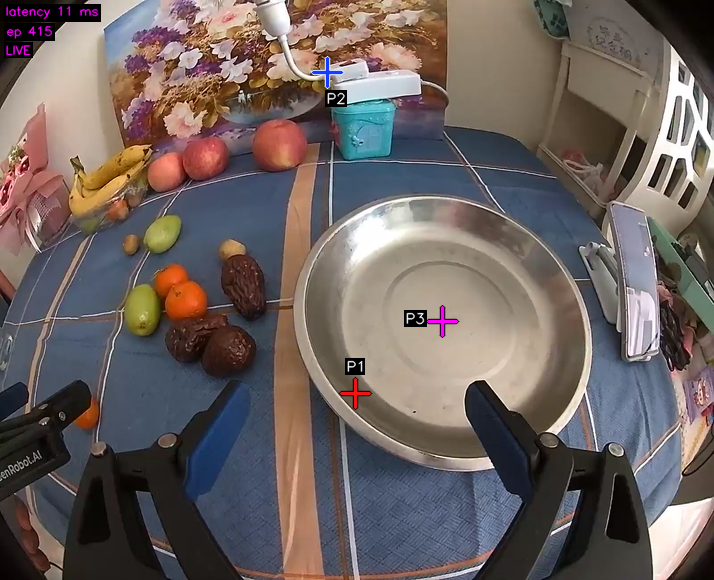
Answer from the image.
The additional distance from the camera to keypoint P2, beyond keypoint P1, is 3.2 in.
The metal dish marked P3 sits 8.2 in from the camera.
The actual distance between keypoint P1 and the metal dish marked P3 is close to 3.5 in.
